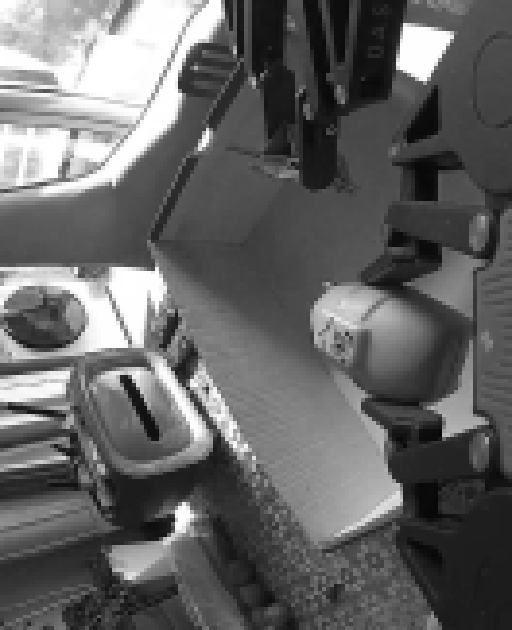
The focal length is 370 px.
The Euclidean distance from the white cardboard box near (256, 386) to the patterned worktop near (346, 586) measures 245 millimeters.
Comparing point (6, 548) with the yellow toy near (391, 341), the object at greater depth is point (6, 548).
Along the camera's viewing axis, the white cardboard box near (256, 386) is 259 millimeters out.
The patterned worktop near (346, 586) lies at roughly 299 millimeters from the camera.
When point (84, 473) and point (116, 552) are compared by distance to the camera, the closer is point (84, 473).
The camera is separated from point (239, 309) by 309 millimeters.
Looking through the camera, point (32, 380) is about 1431 millimeters away.
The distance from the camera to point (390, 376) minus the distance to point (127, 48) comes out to -1428 millimeters.
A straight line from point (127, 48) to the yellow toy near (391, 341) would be 2174 millimeters long.
